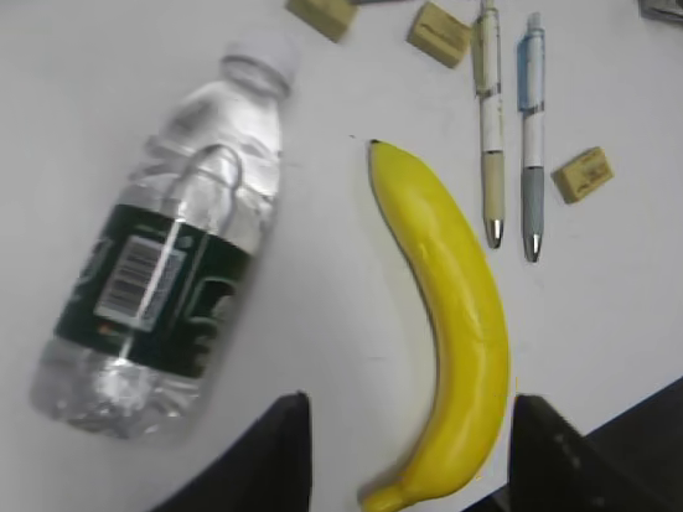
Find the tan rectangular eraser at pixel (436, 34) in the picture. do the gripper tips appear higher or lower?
lower

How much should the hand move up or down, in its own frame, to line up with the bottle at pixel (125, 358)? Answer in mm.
29 millimeters down

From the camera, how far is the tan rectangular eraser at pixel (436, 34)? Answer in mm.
322 millimeters

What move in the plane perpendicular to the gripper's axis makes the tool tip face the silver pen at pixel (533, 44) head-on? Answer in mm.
74 millimeters right, 73 millimeters up

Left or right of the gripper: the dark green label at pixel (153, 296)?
left

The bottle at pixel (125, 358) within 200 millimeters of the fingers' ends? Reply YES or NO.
YES

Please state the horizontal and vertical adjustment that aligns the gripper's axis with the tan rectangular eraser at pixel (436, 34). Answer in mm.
17 millimeters right, 78 millimeters up

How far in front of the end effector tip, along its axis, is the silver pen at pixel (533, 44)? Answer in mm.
276 millimeters

